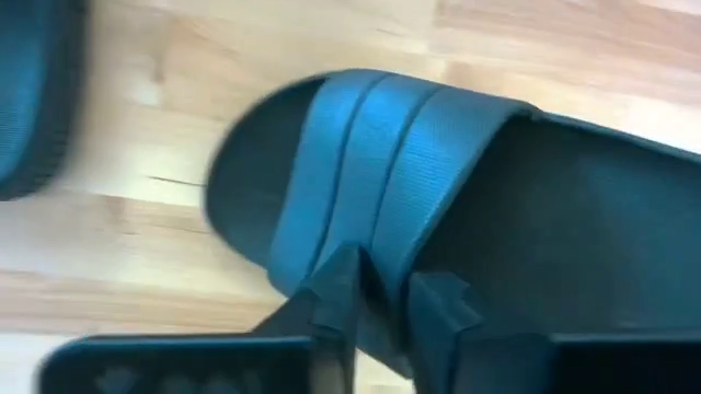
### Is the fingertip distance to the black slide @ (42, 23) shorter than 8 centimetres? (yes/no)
No

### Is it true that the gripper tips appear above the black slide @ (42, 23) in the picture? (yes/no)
No

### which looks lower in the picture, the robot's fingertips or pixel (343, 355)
Pixel (343, 355)

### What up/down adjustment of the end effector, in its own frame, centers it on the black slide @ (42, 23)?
Up: 7.0 centimetres

